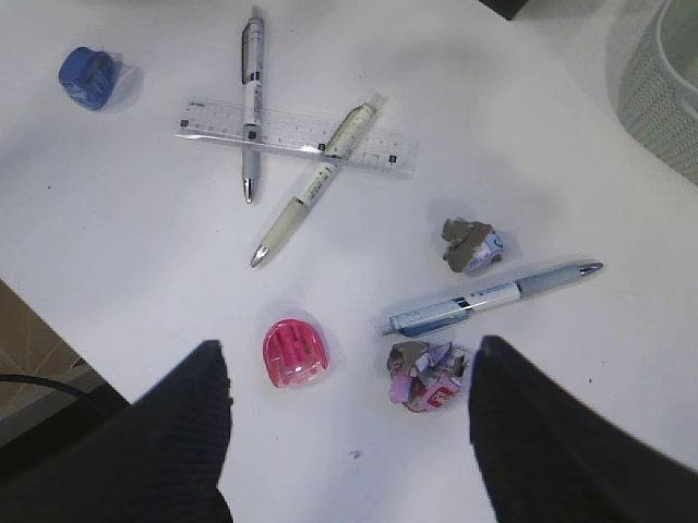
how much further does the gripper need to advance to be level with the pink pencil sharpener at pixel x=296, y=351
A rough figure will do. 7in.
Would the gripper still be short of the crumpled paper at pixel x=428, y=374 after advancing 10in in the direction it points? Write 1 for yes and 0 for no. 0
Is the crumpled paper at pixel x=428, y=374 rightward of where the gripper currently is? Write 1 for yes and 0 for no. 1
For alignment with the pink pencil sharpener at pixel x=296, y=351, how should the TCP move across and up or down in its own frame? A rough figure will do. It's 1in left and 5in down in the gripper's frame.
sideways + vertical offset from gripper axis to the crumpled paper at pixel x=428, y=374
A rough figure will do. In the gripper's frame, pointing the fingers straight at the crumpled paper at pixel x=428, y=374 calls for a shift of 2in right and 5in down.
